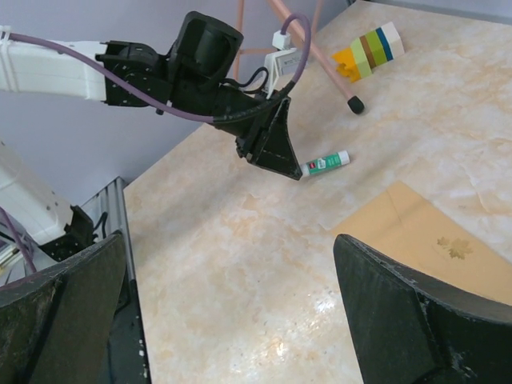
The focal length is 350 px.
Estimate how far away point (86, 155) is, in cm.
82.9
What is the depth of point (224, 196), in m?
0.614
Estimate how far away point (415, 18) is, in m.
0.626
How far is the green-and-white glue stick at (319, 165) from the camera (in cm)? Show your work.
Actual size ≈ 6.9 cm
Edge pixels: (302, 171), (349, 156)
Size in pixels = sqrt((349 - 302)^2 + (171 - 156)^2) = 49 px
Depth = focal length * actual size / size in pixels = 350 * 6.9 / 49 = 49.3 cm
